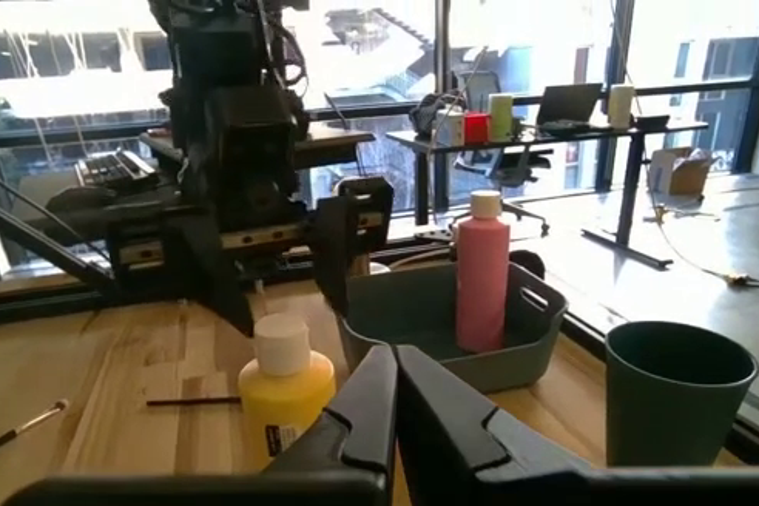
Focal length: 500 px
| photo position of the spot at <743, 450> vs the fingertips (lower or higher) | lower |
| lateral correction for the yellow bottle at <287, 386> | left |
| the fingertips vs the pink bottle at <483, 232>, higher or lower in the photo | lower |
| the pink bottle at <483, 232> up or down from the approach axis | down |
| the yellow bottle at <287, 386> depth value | 9.6in |
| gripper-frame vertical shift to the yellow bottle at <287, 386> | down by 3.1in |
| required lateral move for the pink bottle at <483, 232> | right |
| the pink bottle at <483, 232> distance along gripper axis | 14.1in |
